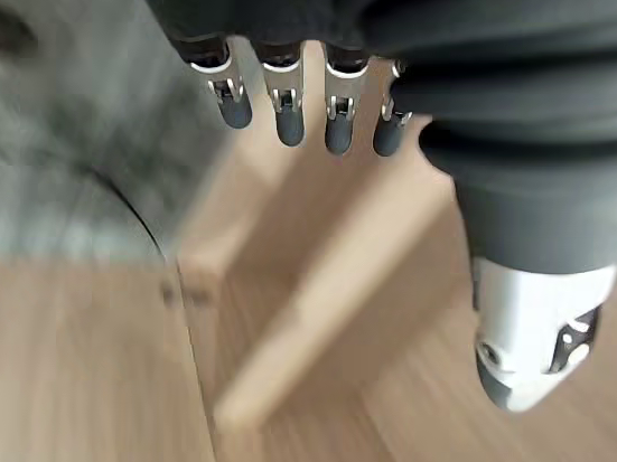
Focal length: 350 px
[INFO] the spot at (8, 328) vs the spot at (293, 33) nearer camera: spot at (293, 33)
[INFO] the spot at (465, 429) z distance from camera (metres): 0.555
[INFO] distance camera to the spot at (148, 245) (metres): 0.776
[INFO] point-to-point distance the spot at (71, 201)–the spot at (465, 429) (metres): 0.799
[INFO] the spot at (71, 201) z-depth (metres): 0.669
